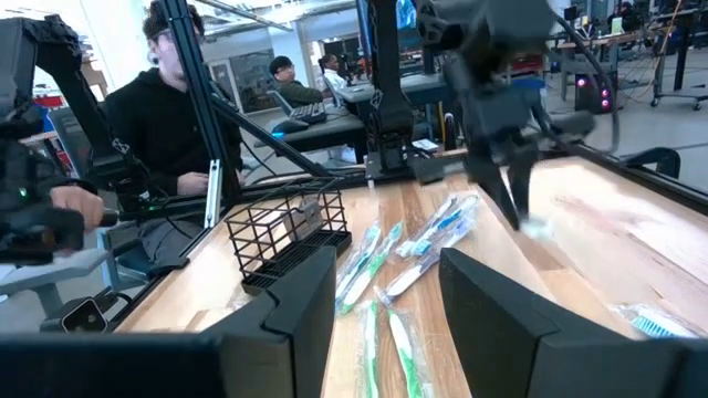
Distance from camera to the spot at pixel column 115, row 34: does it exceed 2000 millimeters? yes
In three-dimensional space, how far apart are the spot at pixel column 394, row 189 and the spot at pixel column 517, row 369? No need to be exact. around 654 millimeters
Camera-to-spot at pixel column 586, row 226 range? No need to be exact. around 459 millimeters
